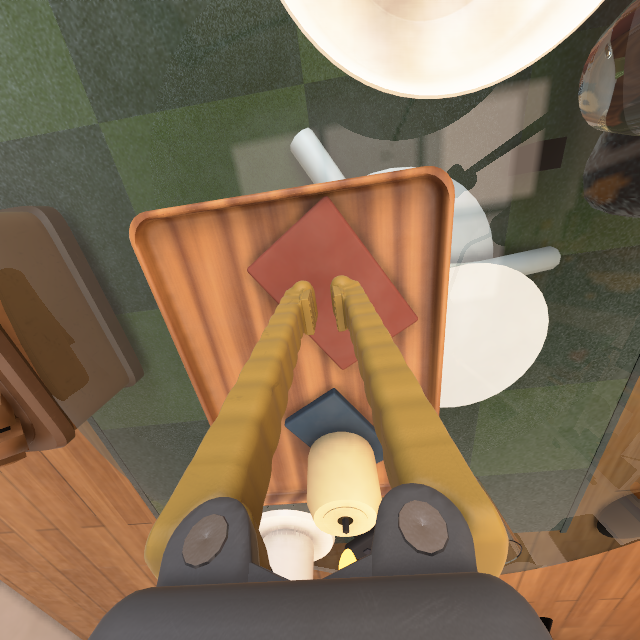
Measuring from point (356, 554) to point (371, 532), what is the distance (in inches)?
3.05

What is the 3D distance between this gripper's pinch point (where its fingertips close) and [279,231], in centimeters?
10.4

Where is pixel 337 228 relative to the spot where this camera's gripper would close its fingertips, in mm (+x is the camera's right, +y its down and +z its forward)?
(15, -79, 28)

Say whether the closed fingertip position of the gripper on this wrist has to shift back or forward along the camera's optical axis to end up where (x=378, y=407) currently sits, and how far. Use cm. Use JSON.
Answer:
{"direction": "back", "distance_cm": 14.1}

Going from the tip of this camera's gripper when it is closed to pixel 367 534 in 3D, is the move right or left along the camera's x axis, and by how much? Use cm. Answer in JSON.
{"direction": "right", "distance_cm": 9.4}

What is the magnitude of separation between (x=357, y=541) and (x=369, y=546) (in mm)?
26

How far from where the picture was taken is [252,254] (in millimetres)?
288

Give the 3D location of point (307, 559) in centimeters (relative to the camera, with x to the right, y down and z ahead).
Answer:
(-2.4, 45.7, 47.5)

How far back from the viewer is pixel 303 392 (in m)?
0.369

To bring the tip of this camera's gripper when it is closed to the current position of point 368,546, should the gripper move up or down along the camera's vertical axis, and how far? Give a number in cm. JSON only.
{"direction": "down", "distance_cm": 48.9}

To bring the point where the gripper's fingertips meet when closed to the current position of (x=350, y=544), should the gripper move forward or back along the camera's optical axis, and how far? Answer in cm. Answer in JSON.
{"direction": "forward", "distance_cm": 29.8}

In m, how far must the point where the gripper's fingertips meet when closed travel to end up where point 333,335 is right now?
0.090

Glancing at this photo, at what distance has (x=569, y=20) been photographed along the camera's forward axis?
0.175 m

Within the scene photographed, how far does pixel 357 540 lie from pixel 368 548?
0.027 metres

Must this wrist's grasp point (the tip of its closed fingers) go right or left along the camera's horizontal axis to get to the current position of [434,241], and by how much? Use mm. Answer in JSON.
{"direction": "right", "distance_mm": 124}

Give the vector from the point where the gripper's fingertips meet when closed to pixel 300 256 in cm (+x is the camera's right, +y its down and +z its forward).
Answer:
(-2.5, -5.2, 4.1)

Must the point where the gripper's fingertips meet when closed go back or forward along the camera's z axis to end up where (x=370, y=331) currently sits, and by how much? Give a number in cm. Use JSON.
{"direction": "back", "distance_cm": 9.8}

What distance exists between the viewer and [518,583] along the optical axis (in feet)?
5.224

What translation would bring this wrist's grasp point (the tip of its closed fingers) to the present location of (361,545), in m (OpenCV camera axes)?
(0.083, 0.486, 0.284)

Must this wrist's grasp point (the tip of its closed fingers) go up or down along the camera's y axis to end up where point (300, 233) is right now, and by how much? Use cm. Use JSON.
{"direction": "up", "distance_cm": 7.4}
